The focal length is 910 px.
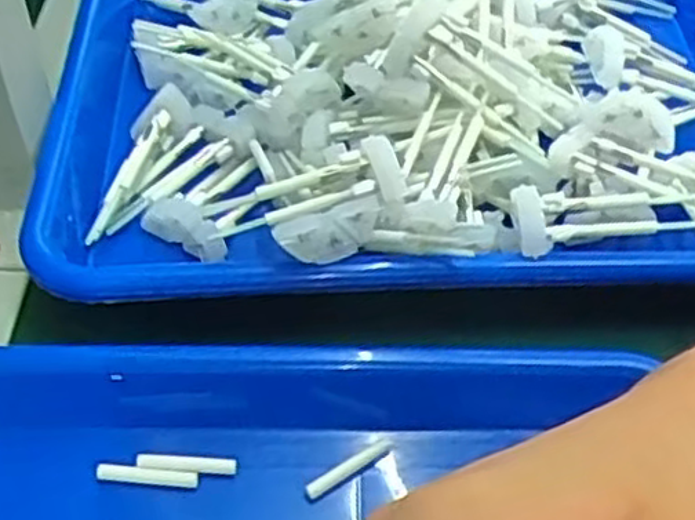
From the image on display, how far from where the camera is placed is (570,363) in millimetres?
321

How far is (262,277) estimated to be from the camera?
339 mm

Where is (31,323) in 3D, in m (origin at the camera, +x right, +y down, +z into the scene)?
(-0.124, 0.025, 0.367)

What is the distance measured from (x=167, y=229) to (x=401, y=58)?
11.7 cm

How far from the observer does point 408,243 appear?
339mm

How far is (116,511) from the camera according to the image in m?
0.31

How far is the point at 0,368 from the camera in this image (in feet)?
1.03

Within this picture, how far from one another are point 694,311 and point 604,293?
0.04 meters

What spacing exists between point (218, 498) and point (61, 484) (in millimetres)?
53

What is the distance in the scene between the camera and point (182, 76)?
1.381 feet

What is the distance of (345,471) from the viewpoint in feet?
1.03

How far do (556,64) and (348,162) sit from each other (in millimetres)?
130

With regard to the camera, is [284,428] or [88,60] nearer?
[284,428]

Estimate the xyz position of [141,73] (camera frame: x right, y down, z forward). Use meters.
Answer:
(-0.097, -0.088, 0.437)

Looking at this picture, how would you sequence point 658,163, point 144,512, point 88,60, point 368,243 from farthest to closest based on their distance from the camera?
1. point 88,60
2. point 658,163
3. point 368,243
4. point 144,512

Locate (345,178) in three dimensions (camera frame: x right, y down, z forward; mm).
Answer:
(-1, -31, 348)

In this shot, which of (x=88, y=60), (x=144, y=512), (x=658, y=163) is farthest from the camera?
(x=88, y=60)

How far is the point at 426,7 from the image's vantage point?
0.36 m

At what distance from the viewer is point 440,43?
0.36 metres

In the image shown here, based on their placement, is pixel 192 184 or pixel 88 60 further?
pixel 88 60

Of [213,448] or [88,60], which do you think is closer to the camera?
[213,448]

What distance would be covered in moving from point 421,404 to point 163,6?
26.7cm

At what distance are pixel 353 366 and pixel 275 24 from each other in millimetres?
214
